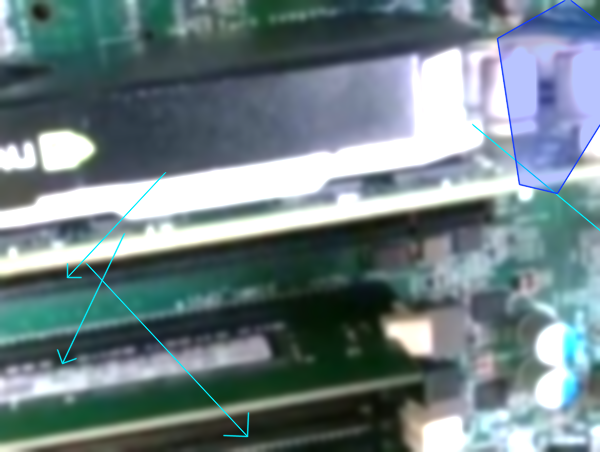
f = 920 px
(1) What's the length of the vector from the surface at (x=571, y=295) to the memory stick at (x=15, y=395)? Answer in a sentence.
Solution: My estimate is 10.6 centimetres.
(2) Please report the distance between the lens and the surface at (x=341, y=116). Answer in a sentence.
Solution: It's about 8.7 centimetres away.
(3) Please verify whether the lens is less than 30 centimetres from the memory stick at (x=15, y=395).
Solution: yep
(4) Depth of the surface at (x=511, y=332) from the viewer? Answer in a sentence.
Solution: It's 18.1 centimetres away.
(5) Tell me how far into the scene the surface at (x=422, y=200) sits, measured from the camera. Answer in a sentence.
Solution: The camera is 8.9 centimetres from the surface at (x=422, y=200).
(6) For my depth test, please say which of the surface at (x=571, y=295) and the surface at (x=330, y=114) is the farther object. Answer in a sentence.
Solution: The more distant is the surface at (x=571, y=295).
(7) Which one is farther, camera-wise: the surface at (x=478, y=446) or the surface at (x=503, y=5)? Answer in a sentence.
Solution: It would be the surface at (x=478, y=446).
